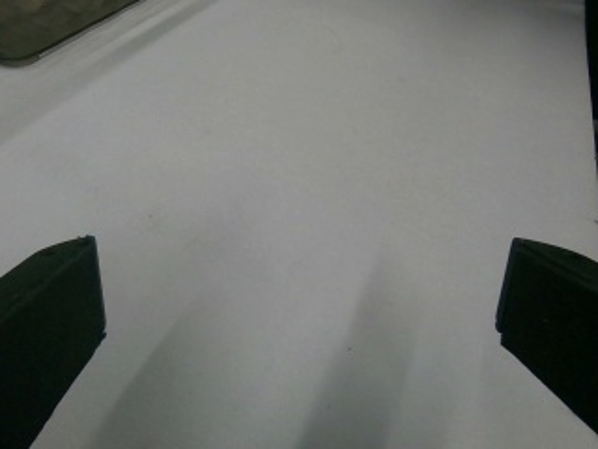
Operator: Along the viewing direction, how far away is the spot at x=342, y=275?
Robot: Approx. 5.8 in.
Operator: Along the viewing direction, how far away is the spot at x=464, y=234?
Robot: Approx. 6.8 in.
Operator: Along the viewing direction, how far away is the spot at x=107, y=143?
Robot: Approx. 6.3 in.
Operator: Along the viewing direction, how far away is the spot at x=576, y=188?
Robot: Approx. 8.1 in.
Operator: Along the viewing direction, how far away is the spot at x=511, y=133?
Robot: Approx. 8.8 in.
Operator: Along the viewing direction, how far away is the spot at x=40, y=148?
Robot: Approx. 5.9 in.
